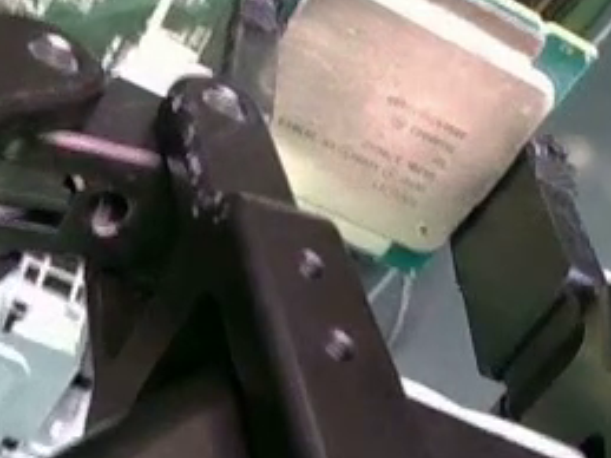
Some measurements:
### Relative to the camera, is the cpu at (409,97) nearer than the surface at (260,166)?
No.

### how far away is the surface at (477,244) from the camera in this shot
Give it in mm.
About 151 mm.

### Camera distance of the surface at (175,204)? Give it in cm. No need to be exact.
About 10 cm.

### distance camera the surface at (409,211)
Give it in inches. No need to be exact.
About 6 in.

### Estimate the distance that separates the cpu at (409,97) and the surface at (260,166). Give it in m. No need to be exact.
About 0.04 m.

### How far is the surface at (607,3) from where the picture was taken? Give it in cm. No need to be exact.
About 28 cm.

